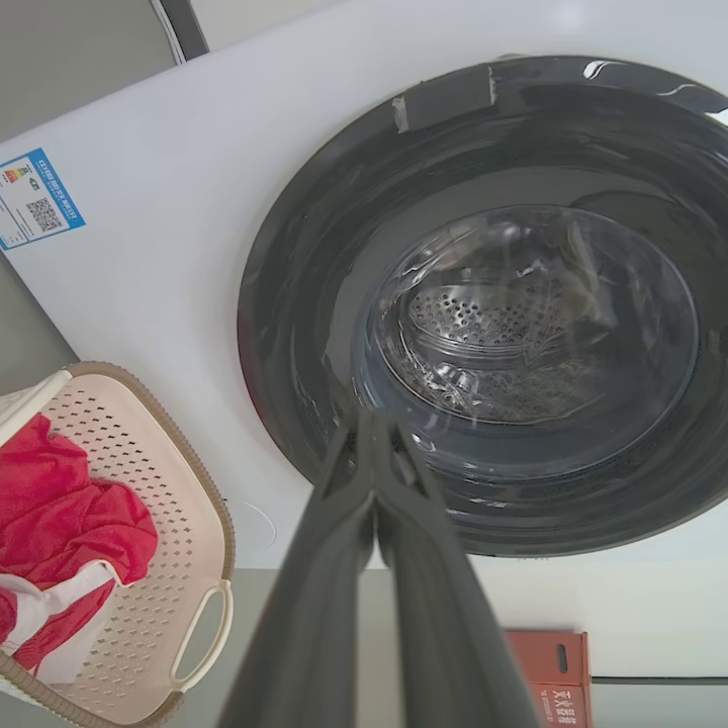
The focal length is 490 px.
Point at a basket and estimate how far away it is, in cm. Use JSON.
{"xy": [100, 407], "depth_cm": 45.8}
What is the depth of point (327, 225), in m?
0.381
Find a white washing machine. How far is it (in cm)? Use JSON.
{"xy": [509, 218], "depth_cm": 39.8}
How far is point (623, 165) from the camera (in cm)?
31.4
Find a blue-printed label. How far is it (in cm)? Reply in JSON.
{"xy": [19, 198], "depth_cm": 44.2}
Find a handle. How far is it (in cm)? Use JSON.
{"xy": [221, 587], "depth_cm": 52.1}
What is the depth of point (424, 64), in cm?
31.6
